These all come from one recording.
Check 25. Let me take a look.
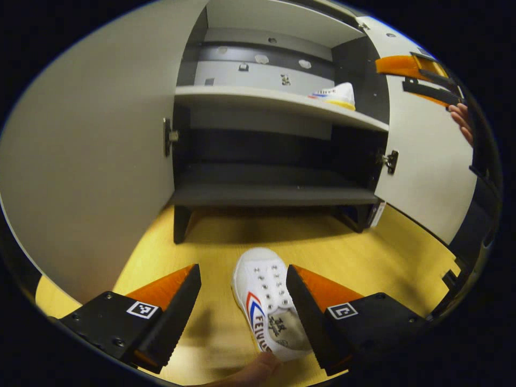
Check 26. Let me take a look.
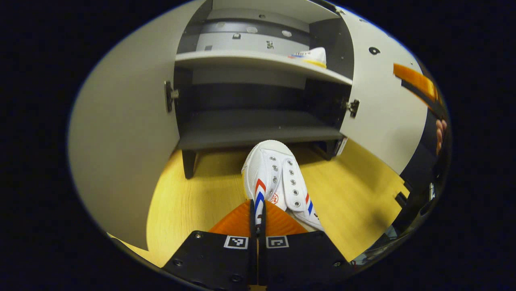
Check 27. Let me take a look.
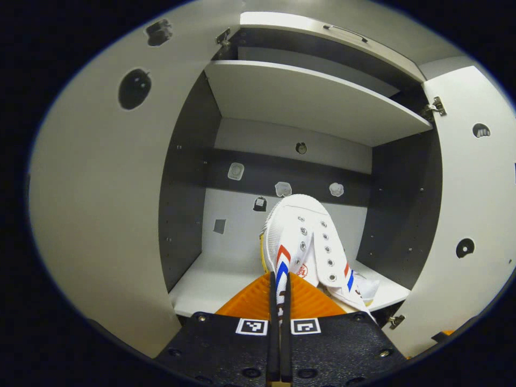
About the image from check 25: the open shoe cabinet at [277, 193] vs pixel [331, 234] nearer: The open shoe cabinet at [277, 193]
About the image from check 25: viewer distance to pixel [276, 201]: 30.1 centimetres
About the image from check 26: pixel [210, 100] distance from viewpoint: 42.4 centimetres
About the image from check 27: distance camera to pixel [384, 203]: 38.0 centimetres
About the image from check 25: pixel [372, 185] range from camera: 37.3 centimetres
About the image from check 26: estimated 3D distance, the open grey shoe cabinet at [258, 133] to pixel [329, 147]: 28.0 centimetres
